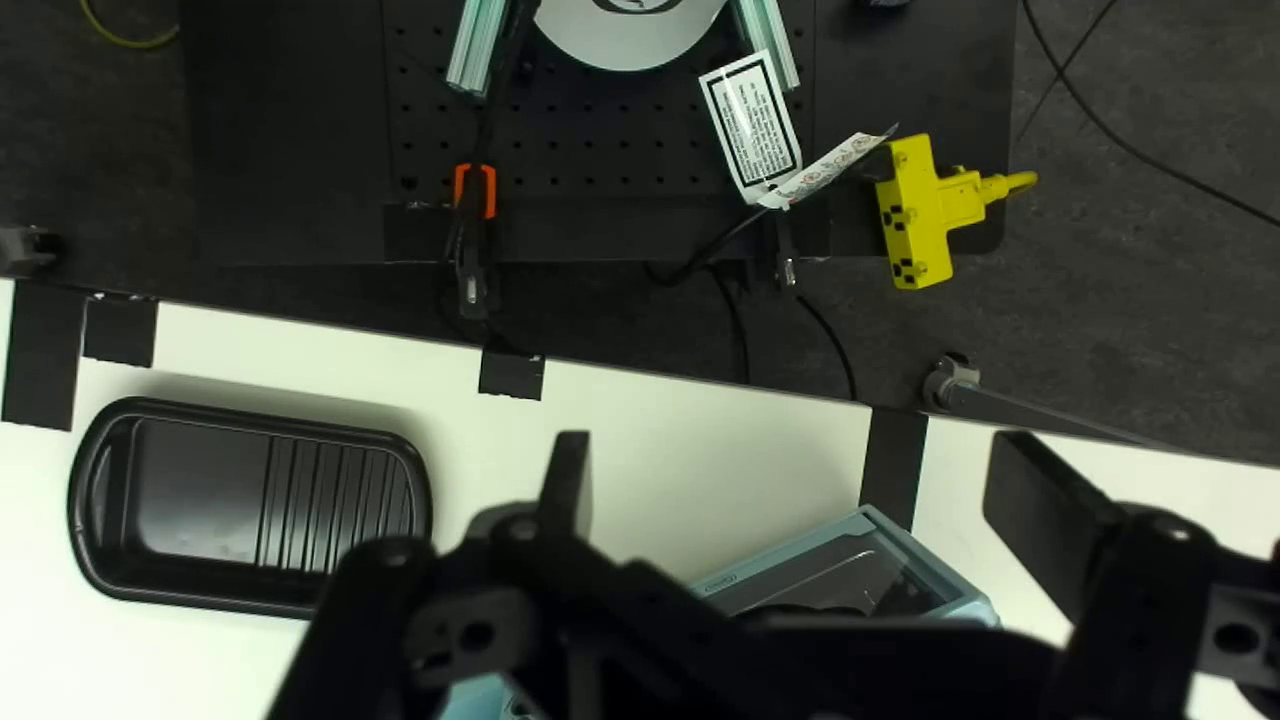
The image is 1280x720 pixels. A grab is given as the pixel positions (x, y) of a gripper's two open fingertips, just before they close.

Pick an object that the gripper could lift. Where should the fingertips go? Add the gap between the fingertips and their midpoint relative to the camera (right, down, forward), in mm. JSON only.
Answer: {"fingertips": [[261, 519], [274, 405]], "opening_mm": 90, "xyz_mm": [-288, 76, 560]}

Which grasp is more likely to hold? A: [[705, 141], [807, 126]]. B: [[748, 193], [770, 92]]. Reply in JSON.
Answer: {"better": "A", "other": "too_narrow"}

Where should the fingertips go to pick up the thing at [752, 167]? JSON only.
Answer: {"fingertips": [[713, 163], [805, 123]]}

